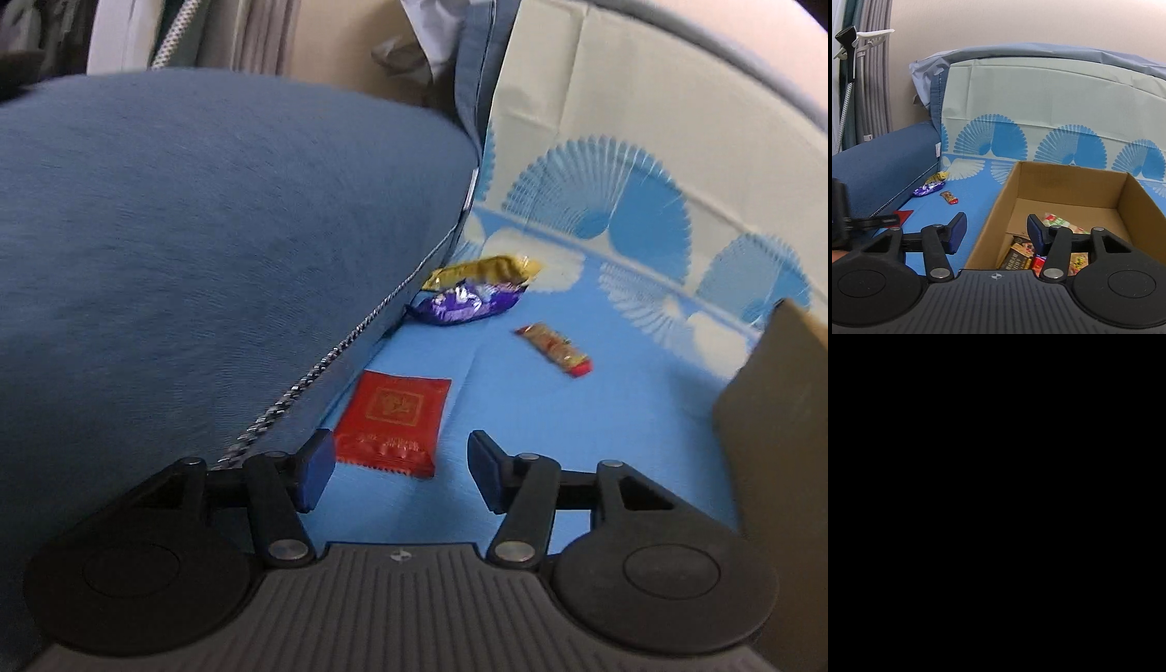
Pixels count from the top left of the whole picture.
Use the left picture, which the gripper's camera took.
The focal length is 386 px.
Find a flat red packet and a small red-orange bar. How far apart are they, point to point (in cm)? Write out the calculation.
Flat red packet: pixel (394, 419), depth ≈ 20.9 cm
Small red-orange bar: pixel (553, 350), depth ≈ 28.9 cm
Difference across the image ≈ 12.9 cm
Depth difference = 28.9 − 20.9 = 8.0 cm
Distance = √(difference across the image² + depth difference²) = √(12.9² + 8.0²) = 15.2 cm
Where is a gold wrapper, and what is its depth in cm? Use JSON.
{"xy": [483, 270], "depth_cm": 34.8}
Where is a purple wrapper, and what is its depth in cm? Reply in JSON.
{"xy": [466, 303], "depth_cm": 31.0}
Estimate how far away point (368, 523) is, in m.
0.16
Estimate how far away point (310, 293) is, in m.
0.15
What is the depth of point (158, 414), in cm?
8.2
